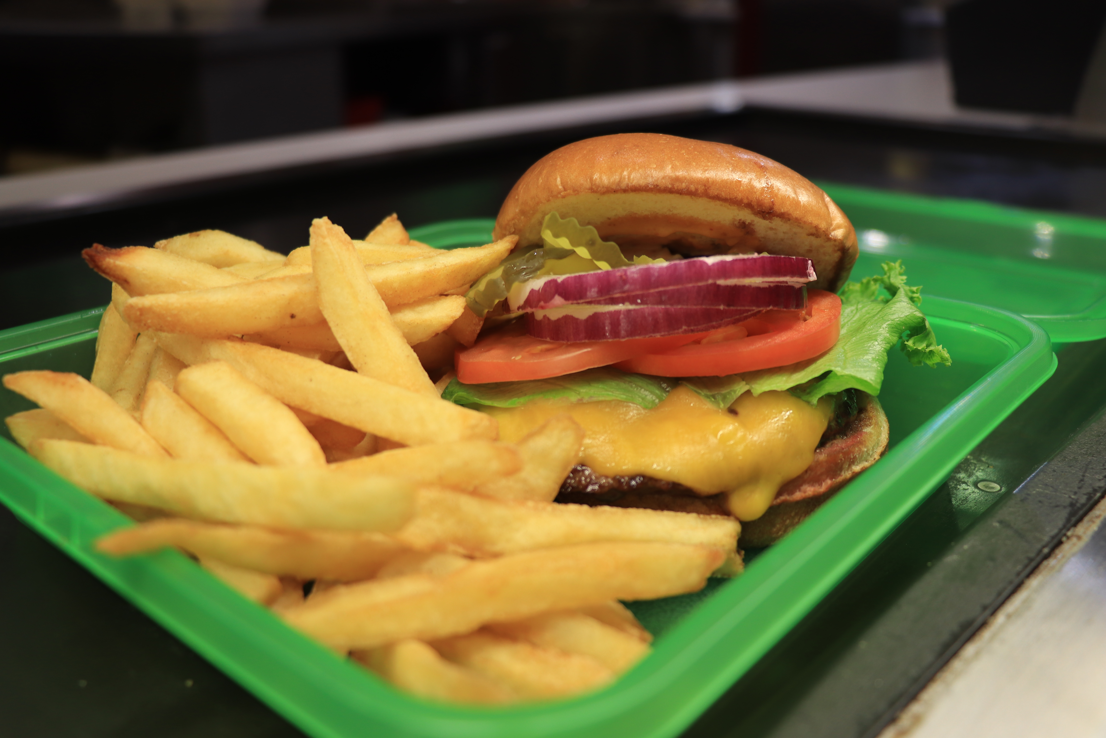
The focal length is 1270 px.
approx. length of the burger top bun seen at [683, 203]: 105 millimetres
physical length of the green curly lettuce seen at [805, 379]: 148 millimetres
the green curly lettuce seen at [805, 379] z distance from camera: 377 millimetres
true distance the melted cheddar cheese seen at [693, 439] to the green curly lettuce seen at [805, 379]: 42 millimetres
